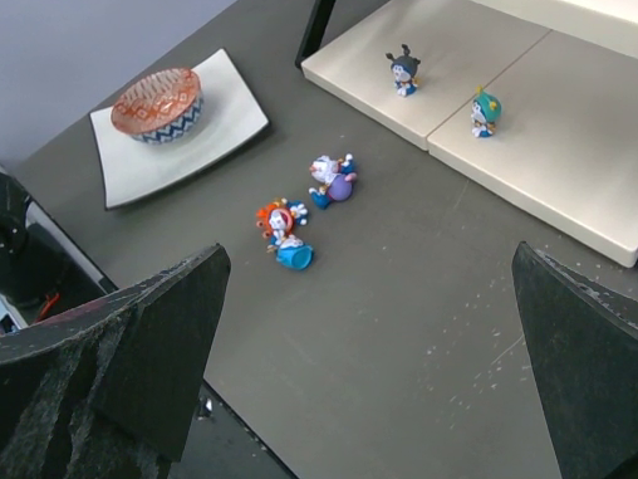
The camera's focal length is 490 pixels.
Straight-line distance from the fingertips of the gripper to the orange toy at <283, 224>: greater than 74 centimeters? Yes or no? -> no
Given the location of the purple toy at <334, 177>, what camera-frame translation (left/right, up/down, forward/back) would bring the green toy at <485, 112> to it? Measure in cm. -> left: 14.8 centimeters, down: 6.2 centimeters, forward: 3.7 centimeters
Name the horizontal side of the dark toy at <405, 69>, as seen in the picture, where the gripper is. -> left
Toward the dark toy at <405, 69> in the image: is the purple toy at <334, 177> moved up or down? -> up
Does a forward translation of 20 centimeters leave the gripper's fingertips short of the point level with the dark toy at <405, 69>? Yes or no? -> yes
